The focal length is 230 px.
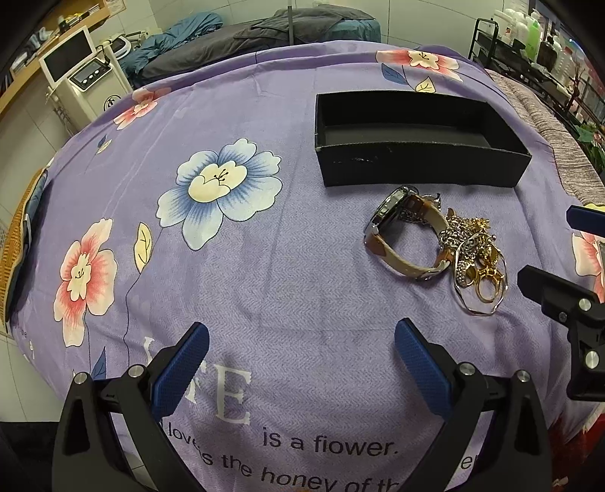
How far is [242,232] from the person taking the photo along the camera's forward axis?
0.594 feet

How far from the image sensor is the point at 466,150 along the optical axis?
130 millimetres

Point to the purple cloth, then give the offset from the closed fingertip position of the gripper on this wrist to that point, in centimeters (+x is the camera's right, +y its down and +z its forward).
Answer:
(264, 265), offset (-2.7, -2.8, 3.4)

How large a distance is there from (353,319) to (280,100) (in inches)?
11.53

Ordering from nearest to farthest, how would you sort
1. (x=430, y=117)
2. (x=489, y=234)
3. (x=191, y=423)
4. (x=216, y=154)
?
(x=191, y=423), (x=489, y=234), (x=430, y=117), (x=216, y=154)

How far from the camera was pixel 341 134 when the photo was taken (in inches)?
8.38

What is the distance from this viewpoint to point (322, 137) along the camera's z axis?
19.3 centimetres

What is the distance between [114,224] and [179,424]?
23.3cm

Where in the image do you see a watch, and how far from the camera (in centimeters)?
(401, 235), 15.7 centimeters

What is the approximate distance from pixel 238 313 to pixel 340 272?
75 millimetres

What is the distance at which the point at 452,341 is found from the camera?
0.114m

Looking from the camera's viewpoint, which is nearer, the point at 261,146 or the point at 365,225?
the point at 365,225

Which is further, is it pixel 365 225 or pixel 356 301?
pixel 365 225

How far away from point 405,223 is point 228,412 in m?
0.181

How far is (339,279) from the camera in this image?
0.494 ft

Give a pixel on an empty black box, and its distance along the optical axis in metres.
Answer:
(416, 159), 0.149 metres

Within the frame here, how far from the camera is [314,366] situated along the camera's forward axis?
12.9 cm

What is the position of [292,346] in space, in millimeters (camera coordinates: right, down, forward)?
(-6, 56, 136)

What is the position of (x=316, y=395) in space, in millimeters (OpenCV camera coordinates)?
(9, 83, 120)

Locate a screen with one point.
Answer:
(68, 56)

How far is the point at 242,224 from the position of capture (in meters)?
0.185
